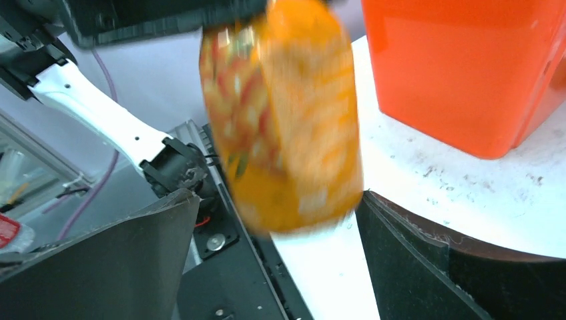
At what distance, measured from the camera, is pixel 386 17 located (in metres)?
0.394

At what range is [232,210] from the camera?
496mm

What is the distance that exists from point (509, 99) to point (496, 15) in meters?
0.106

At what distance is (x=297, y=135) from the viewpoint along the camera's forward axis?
9.9cm

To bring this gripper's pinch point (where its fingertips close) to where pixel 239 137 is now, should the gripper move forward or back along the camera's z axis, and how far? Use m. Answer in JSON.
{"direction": "back", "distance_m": 0.050}

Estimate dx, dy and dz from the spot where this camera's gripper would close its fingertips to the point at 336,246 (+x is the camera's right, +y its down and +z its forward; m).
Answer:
(0.081, 0.104, 0.259)

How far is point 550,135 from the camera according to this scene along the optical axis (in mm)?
420

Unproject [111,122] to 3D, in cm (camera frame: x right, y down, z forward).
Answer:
(-24.1, -5.3, 40.9)

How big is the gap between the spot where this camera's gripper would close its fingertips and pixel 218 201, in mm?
379

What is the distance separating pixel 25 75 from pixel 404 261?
19.72 inches

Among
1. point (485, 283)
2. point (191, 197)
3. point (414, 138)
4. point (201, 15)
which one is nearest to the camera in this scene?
point (485, 283)

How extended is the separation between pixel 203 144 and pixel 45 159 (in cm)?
32.4

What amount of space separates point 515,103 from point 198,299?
0.483 m

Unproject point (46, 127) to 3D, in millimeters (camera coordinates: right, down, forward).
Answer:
(-472, -66, 575)

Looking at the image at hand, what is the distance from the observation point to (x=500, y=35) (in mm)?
294

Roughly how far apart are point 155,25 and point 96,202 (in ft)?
2.190

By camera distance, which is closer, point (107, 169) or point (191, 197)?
point (191, 197)

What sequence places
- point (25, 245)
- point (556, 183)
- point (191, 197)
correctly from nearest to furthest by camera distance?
point (191, 197) < point (556, 183) < point (25, 245)

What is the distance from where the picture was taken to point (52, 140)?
595 mm

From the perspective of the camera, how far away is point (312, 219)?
112 millimetres

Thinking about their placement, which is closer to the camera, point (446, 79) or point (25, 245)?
point (446, 79)

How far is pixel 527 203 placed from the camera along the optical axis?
1.210 feet

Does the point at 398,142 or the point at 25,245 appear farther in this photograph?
the point at 25,245

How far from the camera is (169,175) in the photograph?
0.411 meters

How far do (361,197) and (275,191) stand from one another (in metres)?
0.051

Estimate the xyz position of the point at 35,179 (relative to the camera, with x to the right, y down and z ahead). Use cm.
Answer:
(-65.8, 5.2, 76.5)

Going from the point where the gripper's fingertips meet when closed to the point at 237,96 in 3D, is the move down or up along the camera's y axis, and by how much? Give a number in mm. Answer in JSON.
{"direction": "up", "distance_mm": 38}
